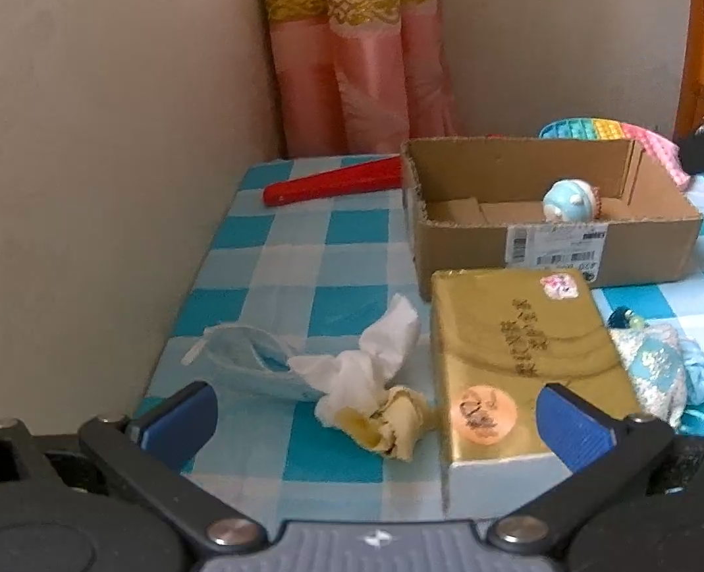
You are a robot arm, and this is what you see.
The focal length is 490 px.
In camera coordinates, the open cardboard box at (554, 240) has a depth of 12 inches.
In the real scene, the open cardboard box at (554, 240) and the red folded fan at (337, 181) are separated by 10 inches, point to point.
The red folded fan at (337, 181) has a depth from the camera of 19 inches.
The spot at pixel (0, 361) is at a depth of 7 inches.
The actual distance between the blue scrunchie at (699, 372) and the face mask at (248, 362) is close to 11 inches.
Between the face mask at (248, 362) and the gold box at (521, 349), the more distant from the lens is the face mask.
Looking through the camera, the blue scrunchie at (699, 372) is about 9 inches away.
